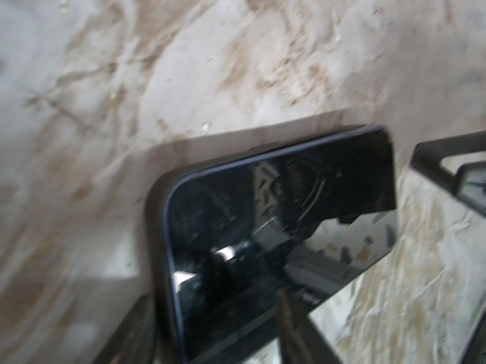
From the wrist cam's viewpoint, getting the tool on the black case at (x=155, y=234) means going up.
